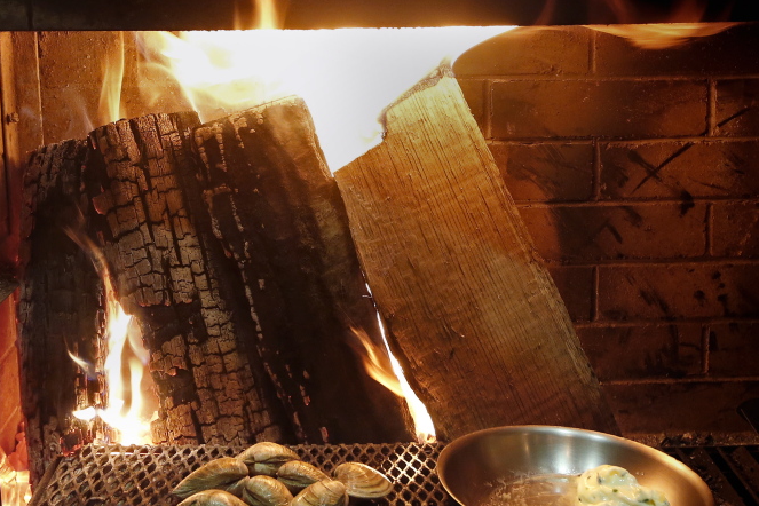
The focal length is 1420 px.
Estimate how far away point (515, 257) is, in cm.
140.3
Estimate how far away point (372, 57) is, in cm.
152.9
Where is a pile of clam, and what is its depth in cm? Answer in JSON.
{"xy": [273, 489], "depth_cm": 111.4}
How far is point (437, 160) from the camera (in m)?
1.427
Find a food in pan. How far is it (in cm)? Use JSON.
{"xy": [621, 500], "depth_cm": 102.8}
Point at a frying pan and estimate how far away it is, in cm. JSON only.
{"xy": [545, 497], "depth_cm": 109.3}
